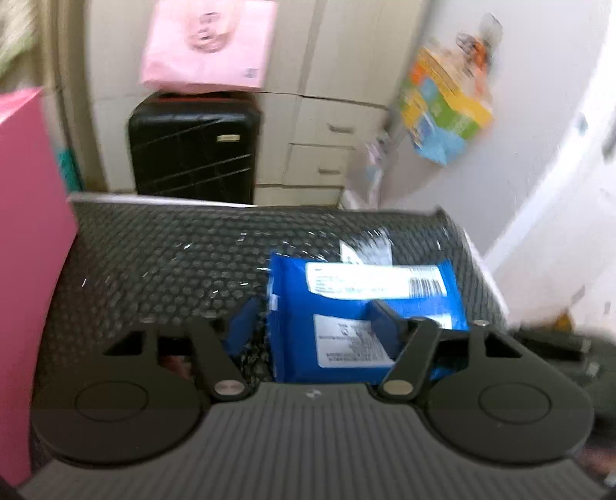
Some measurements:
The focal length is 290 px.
(1) Which has the larger depth value, the point at <529, 117> or the soft blue packet seen at <362, 311>?
Solution: point at <529, 117>
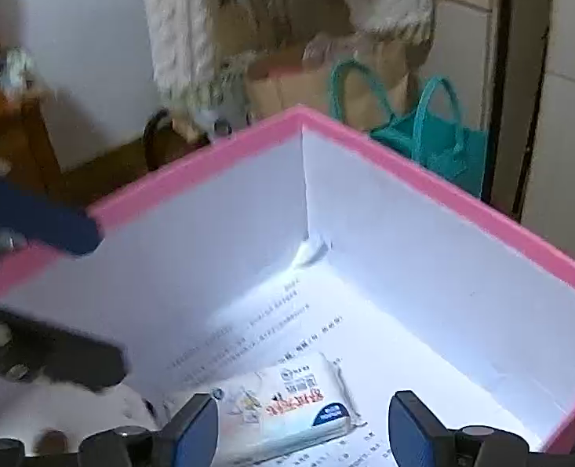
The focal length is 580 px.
(2) Which has the larger depth value, the pink box seen at <467, 211> or the point at <74, 18>?
Solution: point at <74, 18>
